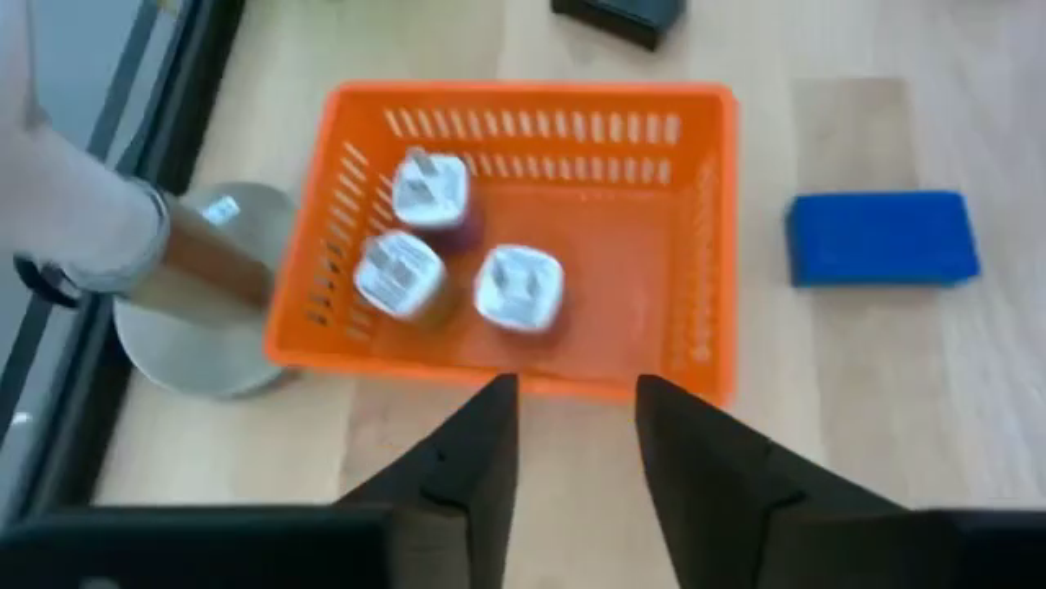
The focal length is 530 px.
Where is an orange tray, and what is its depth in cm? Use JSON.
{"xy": [706, 246], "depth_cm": 17.9}
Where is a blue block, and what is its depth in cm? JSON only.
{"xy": [883, 238], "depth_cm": 19.6}
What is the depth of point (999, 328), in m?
0.195
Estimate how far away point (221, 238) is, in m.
0.195
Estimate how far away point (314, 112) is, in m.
0.274
